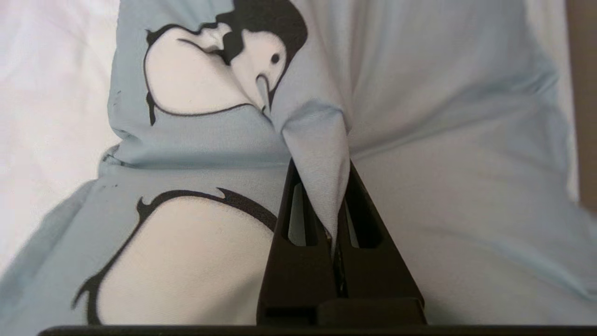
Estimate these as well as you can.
Input: How far apart are point x=79, y=42 and point x=86, y=170 in real space, point to point?
Options: 26.6 cm | 15.5 cm
Output: 15.5 cm
Input: Point x=36, y=217 is how far from the camera?
Options: 16.4 cm | 9.2 cm | 29.3 cm
Output: 29.3 cm
Input: Check whether the distance from the camera to point x=45, y=173 is below 63 cm.
Options: Yes | No
Output: Yes
